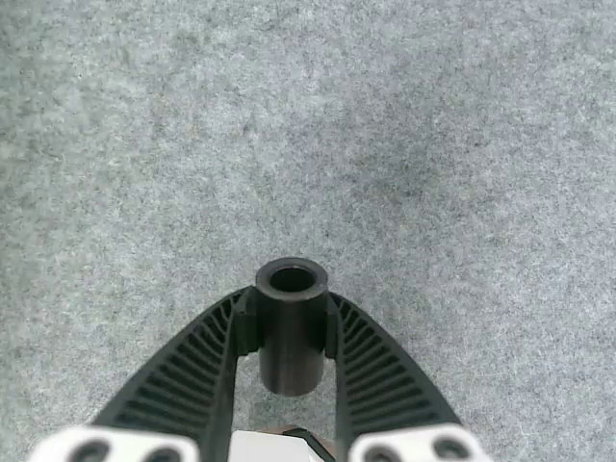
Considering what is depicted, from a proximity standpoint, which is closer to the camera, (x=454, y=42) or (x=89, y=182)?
(x=89, y=182)

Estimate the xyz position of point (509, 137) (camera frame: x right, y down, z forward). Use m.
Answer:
(0.124, -0.061, 0.282)

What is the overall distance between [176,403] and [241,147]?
20.2 cm

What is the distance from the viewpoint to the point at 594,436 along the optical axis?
269 mm

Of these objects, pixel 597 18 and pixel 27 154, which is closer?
pixel 27 154

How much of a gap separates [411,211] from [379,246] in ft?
0.100

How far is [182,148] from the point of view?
0.265 meters

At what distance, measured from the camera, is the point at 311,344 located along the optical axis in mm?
124

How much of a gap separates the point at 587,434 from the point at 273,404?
0.196 meters

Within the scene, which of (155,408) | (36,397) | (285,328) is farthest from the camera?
(36,397)

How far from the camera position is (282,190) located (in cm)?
26.8

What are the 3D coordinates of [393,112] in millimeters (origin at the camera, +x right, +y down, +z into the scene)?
(48, -76, 277)

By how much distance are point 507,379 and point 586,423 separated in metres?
0.057

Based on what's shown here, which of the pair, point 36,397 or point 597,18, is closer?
point 36,397

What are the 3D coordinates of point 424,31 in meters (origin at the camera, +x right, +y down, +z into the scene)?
(0.070, -0.130, 0.283)

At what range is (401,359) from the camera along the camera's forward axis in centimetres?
10.0

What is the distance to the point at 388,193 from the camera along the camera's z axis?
0.896 feet

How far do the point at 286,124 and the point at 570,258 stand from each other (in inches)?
7.87

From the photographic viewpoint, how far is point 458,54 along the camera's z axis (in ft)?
0.929

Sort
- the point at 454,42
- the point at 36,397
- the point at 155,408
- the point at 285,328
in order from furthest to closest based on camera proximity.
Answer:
the point at 454,42, the point at 36,397, the point at 285,328, the point at 155,408

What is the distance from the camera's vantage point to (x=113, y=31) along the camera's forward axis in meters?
0.267

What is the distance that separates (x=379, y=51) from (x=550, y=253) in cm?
16.9

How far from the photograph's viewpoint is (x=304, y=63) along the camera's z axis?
10.81 inches
